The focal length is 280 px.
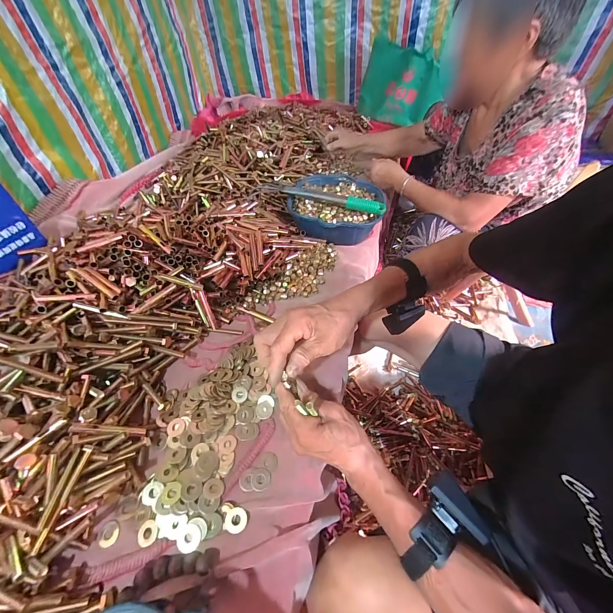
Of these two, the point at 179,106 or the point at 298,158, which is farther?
the point at 179,106

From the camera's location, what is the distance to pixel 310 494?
350mm

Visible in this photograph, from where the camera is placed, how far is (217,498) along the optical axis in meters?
0.338

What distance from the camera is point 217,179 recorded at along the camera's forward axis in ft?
2.565

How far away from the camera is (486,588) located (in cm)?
25.9

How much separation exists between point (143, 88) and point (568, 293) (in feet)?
4.570

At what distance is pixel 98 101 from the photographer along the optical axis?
888 millimetres

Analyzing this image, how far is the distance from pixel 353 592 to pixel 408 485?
0.403 metres

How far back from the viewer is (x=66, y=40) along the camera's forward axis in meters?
0.769

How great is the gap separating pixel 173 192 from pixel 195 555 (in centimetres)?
84.8

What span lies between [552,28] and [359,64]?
0.942 metres

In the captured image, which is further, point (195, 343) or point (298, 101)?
point (298, 101)

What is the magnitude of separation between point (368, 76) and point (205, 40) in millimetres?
719

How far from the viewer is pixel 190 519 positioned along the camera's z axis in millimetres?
325

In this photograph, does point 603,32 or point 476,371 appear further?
point 603,32

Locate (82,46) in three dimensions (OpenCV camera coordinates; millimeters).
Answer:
(-636, -738, 790)

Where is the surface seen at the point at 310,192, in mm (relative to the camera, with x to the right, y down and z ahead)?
(9, -262, 640)

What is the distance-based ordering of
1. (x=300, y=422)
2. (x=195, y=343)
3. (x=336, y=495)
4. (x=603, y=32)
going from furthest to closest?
1. (x=603, y=32)
2. (x=195, y=343)
3. (x=336, y=495)
4. (x=300, y=422)

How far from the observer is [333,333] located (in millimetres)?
337

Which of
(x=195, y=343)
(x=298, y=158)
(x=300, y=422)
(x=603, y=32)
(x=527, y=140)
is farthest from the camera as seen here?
(x=603, y=32)

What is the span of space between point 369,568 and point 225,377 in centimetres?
29.4

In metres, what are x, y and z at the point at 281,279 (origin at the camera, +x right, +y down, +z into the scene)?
(-0.052, -0.058, 0.583)

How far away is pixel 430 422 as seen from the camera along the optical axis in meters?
0.704
